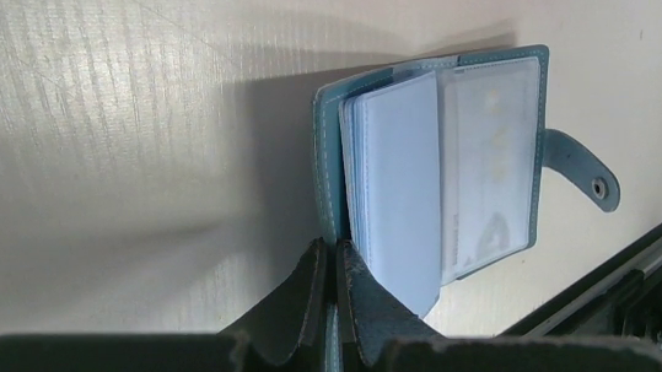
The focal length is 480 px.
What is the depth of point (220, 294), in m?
0.15
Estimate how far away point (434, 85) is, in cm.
16.9
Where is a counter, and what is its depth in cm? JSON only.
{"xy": [90, 76], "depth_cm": 11.6}
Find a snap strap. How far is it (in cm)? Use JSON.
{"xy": [582, 168], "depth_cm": 22.3}
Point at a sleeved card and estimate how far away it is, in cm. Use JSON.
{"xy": [490, 168], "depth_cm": 20.9}
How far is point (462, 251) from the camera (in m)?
0.21
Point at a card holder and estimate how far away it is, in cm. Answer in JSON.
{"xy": [432, 174], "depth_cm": 17.8}
